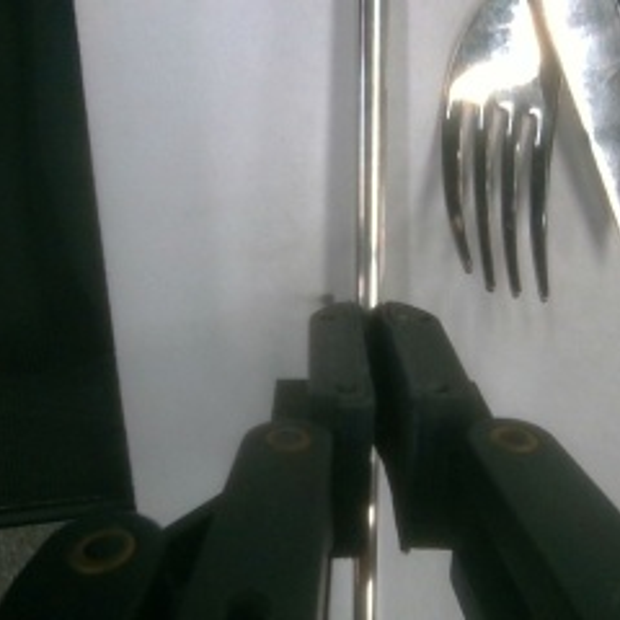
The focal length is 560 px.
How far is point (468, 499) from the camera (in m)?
0.066
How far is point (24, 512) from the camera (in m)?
0.258
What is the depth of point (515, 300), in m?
0.123
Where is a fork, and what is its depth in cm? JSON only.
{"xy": [499, 94], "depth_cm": 11.6}
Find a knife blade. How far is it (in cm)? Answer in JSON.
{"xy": [610, 73], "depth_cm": 11.3}
